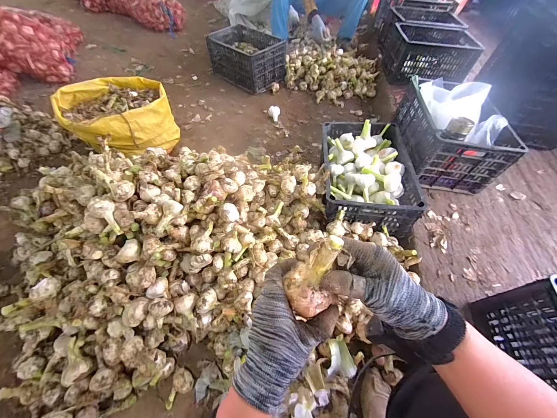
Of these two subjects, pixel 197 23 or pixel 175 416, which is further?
pixel 197 23

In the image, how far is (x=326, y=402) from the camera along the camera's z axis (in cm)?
58.4

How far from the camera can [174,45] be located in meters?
1.792

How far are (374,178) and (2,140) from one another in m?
1.421

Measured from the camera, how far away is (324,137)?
90.0 cm

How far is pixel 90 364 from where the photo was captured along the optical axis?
572 millimetres

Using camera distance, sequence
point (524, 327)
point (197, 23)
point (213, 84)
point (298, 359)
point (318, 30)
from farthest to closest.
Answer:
point (197, 23) > point (318, 30) > point (213, 84) > point (524, 327) > point (298, 359)

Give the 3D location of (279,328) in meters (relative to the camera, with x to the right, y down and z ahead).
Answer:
(0.001, 0.119, 0.235)

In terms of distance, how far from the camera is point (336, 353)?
0.639m

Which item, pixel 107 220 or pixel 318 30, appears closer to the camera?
pixel 107 220

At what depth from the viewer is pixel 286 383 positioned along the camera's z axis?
22.8 cm

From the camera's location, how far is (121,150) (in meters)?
0.959

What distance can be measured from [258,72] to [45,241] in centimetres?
125.4

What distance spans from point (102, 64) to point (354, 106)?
1648 millimetres

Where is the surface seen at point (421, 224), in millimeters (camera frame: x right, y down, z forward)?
(502, 55, 826)

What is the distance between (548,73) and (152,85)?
174.6 centimetres

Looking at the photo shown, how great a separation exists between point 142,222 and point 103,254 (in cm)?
11.7

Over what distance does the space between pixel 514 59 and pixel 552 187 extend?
69.3 cm

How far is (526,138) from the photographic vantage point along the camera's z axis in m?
1.091

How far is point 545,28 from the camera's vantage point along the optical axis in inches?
39.72

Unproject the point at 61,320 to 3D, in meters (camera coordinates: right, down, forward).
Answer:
(-0.535, 0.275, 0.580)

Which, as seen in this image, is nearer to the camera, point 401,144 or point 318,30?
point 401,144

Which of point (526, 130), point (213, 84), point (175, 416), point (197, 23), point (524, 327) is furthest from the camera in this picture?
point (197, 23)
